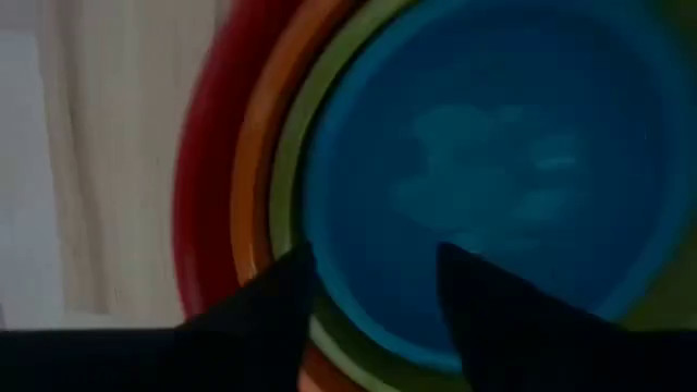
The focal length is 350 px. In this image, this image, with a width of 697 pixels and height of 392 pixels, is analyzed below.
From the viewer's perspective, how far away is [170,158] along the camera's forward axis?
20.6 centimetres

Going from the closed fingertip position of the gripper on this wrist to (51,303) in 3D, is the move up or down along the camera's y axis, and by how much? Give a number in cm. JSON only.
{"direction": "down", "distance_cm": 5.1}

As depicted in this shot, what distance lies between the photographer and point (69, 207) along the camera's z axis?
0.21 meters

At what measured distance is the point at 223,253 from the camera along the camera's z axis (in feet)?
0.37

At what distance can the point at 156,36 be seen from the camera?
18.6 centimetres

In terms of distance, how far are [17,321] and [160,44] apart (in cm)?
21.4

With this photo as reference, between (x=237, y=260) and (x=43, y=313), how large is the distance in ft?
0.71

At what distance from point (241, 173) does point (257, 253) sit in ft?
0.09

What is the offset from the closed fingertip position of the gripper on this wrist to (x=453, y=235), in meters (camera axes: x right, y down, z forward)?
(0.042, -0.001, 0.071)

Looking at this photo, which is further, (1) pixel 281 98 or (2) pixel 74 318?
(2) pixel 74 318

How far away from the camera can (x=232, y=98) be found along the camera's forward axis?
0.10m

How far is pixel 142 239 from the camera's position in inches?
8.73

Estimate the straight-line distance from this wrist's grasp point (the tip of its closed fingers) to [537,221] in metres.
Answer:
0.11

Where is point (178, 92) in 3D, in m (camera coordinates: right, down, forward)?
(-0.096, -0.060, 0.195)

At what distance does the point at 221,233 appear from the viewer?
0.364 ft

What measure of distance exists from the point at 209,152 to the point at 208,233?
0.082 ft

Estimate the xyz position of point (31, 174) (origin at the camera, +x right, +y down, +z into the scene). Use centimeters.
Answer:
(-19.0, -1.5, 20.7)

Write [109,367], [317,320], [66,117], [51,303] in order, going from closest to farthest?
[109,367]
[317,320]
[66,117]
[51,303]

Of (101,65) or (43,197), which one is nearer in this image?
(101,65)

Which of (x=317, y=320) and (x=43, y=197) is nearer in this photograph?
(x=317, y=320)

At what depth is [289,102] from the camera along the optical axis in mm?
106

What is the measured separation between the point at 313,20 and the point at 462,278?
8.0 cm

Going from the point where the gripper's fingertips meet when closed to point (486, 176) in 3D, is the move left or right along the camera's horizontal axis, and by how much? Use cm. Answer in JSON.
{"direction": "right", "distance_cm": 5.8}

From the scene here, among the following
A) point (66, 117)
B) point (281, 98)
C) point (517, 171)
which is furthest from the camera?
point (66, 117)

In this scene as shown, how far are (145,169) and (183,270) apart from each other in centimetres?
13.0

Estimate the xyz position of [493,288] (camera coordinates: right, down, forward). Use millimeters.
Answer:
(31, 19, 75)

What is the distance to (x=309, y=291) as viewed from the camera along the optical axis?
0.09m
